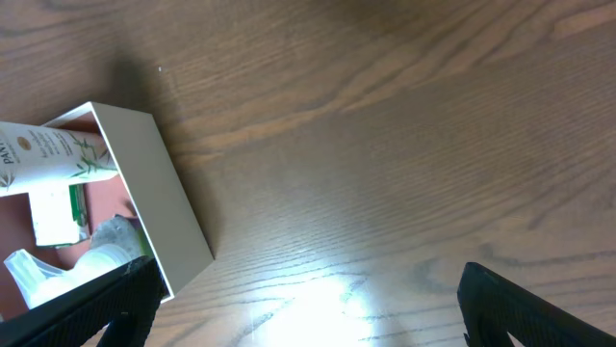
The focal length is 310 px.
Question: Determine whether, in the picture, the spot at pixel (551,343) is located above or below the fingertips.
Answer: below

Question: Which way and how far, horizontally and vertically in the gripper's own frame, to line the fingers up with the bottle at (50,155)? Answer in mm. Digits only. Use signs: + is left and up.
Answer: (+210, -22)

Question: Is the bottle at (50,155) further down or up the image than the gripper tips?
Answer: up

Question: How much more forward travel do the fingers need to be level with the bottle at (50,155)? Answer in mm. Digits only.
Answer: 163

